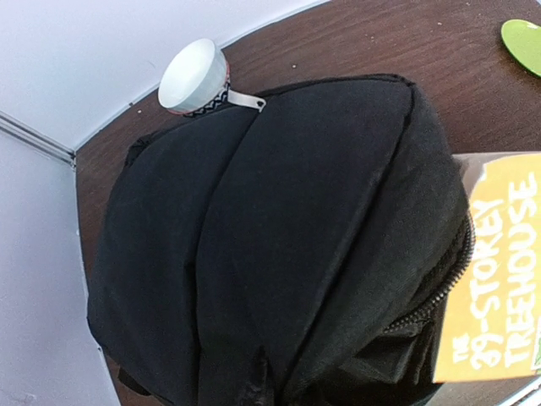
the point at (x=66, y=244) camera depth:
18.3 inches
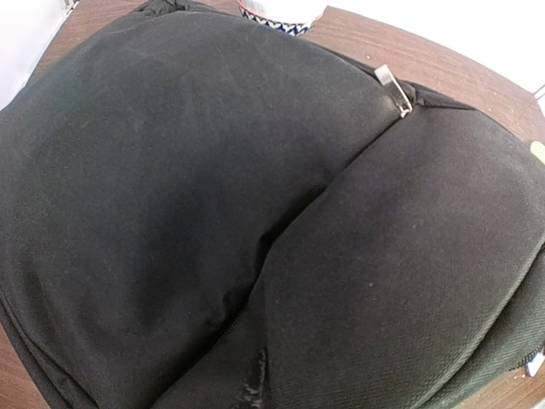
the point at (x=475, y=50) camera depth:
19.2 inches
